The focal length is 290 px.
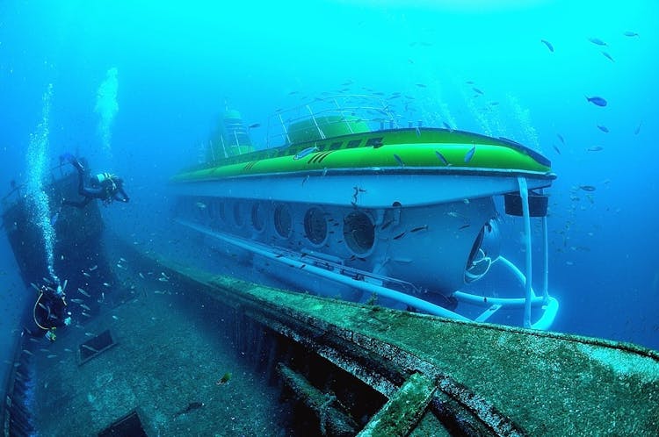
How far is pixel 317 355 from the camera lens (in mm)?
2760

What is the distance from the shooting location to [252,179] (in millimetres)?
8211

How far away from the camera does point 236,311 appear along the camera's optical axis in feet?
14.2

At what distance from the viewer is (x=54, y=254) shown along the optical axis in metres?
9.77

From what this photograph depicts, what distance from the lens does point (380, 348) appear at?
2193mm

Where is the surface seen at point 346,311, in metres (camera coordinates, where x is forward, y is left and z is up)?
(2.98, -0.17, -0.95)

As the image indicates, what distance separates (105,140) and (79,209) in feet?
268

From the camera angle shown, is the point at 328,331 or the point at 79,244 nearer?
the point at 328,331

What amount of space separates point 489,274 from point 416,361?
77.0 ft

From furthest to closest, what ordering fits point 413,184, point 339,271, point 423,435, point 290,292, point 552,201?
point 552,201 > point 339,271 > point 413,184 > point 290,292 > point 423,435

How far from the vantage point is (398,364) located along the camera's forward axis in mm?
2008

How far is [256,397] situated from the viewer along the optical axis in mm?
3252

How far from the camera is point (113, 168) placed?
2689 inches

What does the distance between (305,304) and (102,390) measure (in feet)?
13.1

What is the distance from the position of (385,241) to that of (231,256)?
6.78 meters

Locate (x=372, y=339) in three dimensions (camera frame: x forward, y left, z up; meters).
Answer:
(2.30, -0.34, -0.95)

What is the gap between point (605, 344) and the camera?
1693 mm

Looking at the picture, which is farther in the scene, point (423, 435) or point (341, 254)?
point (341, 254)

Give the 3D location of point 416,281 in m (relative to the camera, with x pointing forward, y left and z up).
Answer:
(5.68, -1.70, -1.22)

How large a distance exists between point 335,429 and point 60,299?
629cm

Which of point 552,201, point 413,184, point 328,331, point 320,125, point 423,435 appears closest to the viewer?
point 423,435

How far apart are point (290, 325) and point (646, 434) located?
8.63ft

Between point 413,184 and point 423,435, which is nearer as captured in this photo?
point 423,435
